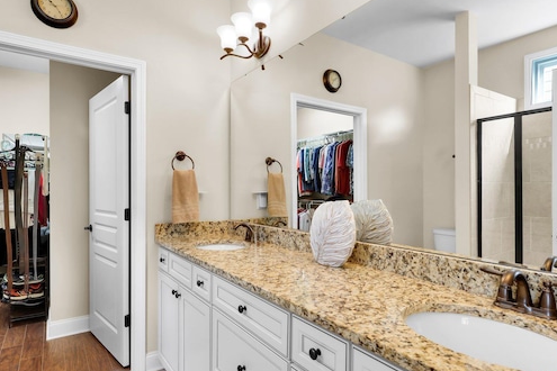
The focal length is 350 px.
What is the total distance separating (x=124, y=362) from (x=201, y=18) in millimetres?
2487

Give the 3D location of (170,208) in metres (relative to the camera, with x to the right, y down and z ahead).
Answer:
(-0.75, 0.16, 2.41)

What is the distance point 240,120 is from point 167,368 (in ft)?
5.65

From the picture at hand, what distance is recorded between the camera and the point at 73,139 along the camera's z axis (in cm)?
293

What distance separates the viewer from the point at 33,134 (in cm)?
409

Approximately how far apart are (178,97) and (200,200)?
2.46 feet

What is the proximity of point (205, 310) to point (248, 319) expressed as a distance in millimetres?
413

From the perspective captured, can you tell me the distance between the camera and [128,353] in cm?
236

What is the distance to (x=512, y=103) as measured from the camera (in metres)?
1.05

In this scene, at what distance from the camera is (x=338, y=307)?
3.32ft

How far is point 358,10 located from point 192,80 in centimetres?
131

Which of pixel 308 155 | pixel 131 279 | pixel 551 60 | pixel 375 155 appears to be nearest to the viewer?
pixel 551 60

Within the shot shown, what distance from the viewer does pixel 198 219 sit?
8.04 feet

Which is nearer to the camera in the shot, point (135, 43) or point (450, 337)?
point (450, 337)

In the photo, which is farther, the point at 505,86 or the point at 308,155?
the point at 308,155

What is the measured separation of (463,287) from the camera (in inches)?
46.6

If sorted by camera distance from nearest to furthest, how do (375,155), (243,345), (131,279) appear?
(243,345)
(375,155)
(131,279)

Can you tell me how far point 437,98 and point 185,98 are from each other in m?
1.74

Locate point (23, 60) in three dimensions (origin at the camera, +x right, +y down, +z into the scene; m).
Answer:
(-2.86, -1.40, 3.90)

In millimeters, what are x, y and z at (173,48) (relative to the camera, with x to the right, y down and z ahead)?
(-728, -951, 2417)

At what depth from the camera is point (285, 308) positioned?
1106 mm

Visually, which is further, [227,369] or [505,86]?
[227,369]
